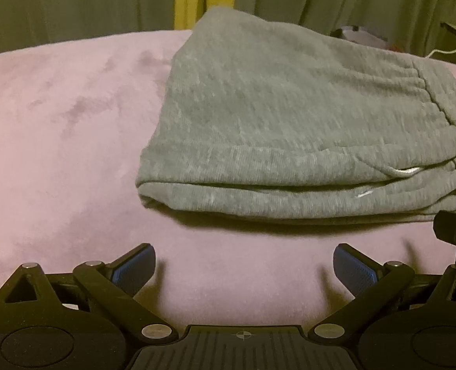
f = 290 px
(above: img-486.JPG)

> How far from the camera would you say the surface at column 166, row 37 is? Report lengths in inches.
about 16.5 inches
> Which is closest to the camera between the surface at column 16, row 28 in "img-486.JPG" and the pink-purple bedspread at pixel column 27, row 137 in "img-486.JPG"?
the pink-purple bedspread at pixel column 27, row 137 in "img-486.JPG"
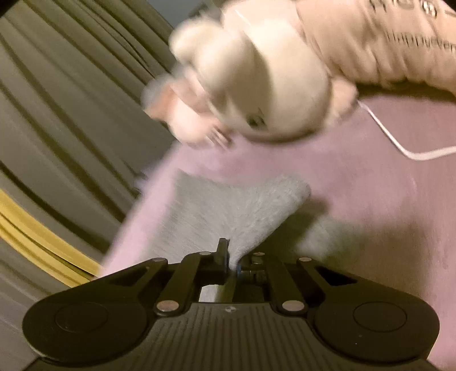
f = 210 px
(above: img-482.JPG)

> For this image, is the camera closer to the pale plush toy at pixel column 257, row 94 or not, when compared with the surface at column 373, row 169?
nope
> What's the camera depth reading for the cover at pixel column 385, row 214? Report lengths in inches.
about 5.9 inches
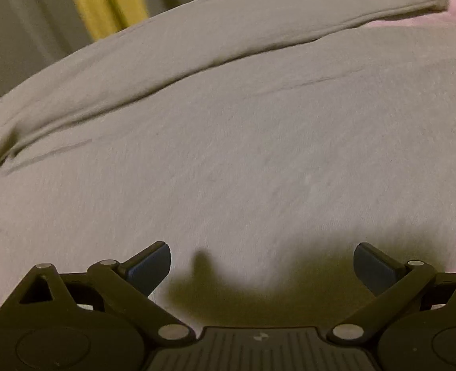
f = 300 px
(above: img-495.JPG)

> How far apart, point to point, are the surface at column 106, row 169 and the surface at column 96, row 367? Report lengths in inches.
about 7.9 inches
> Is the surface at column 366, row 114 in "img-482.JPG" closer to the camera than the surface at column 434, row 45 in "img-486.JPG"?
yep
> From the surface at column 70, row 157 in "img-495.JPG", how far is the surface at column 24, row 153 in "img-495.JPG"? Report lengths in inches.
about 2.4 inches
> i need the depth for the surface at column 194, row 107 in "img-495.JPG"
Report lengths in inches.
about 9.7 inches
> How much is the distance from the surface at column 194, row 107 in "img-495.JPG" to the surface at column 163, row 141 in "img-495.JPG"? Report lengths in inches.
about 1.7 inches
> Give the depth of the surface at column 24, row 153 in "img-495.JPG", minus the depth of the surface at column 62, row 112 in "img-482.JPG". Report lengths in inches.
-23.2 inches
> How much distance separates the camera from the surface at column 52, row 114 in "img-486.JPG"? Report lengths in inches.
about 11.0 inches
